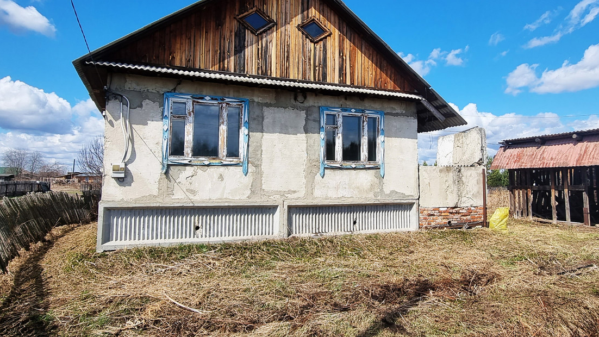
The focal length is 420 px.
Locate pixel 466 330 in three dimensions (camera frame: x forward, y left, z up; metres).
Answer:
(5.18, -2.08, -1.98)

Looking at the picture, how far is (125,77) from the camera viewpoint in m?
8.88

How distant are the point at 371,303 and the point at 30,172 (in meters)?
63.6

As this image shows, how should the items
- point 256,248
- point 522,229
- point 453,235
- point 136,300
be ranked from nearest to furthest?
point 136,300
point 256,248
point 453,235
point 522,229

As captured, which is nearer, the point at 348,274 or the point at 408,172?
the point at 348,274

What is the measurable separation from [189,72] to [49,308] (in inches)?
191

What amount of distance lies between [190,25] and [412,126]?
6028mm

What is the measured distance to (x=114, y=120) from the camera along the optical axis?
8764 millimetres

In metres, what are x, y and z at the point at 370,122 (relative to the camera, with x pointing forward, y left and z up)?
(10.67, -1.87, 1.22)

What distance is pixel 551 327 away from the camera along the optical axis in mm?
5411

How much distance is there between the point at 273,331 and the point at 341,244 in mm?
4589

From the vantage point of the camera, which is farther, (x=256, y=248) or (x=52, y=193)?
(x=52, y=193)

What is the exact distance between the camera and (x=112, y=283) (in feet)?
22.9

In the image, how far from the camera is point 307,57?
10096 mm

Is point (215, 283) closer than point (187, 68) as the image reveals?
Yes

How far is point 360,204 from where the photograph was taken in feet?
34.3

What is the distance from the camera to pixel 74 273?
7572mm

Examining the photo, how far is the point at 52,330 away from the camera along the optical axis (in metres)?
5.32

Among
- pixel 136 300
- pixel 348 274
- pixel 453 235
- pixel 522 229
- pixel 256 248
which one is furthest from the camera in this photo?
pixel 522 229

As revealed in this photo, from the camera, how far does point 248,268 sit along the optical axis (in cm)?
792

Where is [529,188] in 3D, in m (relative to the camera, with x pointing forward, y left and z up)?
(18.80, -10.77, -0.93)

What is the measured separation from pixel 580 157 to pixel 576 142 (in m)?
1.01

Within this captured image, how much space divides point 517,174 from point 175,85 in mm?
17059
